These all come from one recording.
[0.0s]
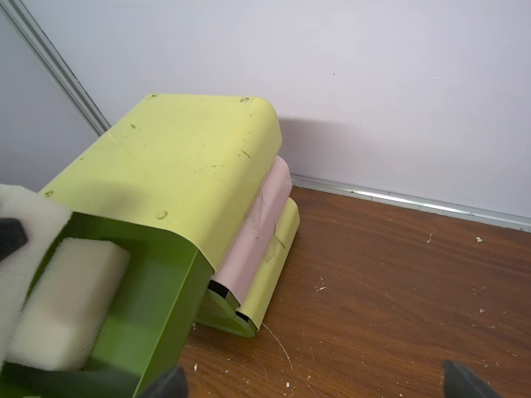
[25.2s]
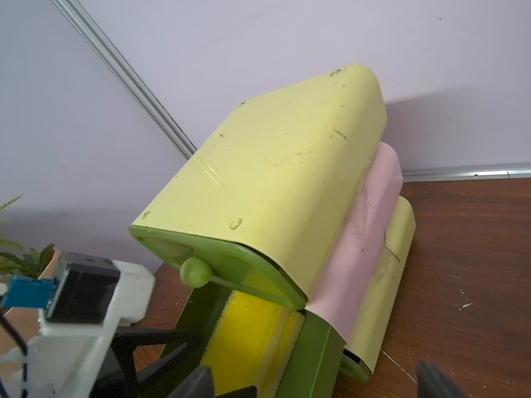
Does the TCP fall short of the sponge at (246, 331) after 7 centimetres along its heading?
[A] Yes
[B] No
[A] Yes
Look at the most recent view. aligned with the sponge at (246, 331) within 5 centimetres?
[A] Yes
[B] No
[B] No
